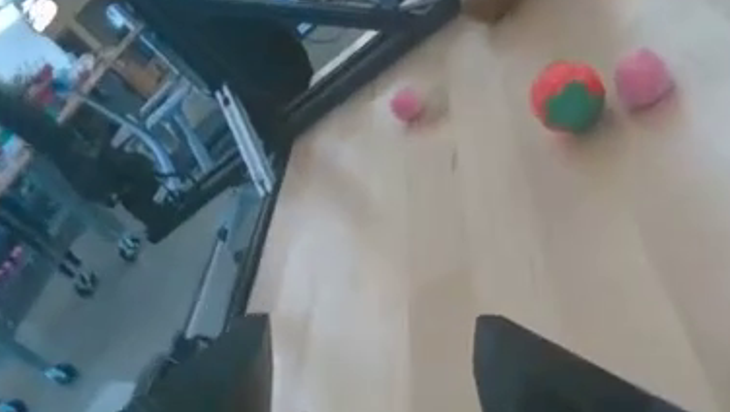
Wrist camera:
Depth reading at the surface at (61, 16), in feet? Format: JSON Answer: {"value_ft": 12.6}
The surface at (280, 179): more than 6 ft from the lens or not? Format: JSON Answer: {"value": false}
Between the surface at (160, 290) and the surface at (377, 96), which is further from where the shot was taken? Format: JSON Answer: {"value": "surface at (160, 290)"}
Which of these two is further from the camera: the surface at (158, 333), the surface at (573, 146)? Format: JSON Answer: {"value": "surface at (158, 333)"}
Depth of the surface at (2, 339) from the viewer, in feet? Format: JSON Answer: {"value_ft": 10.1}
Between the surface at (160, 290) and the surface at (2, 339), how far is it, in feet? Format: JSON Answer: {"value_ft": 2.9}
